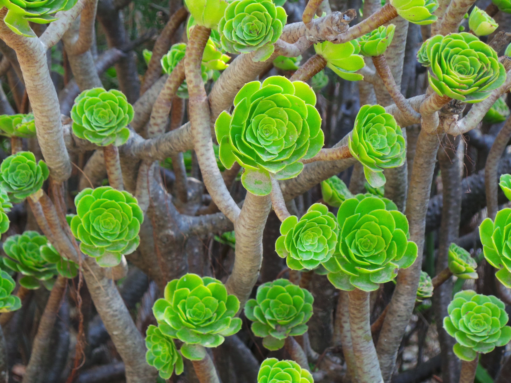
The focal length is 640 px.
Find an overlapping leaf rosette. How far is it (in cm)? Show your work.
Pixel: (270, 130)
Edges: (242, 183), (302, 81)
Size in the image = √((302 − 242)² + (183 − 81)²) = 118 px
Actual size ≈ 18.0 cm
Distance from the camera = focal length × actual size / size in the image = 640 × 18.0 / 118 = 97.6 cm
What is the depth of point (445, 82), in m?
1.055
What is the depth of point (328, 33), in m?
1.072
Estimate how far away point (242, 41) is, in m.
1.046
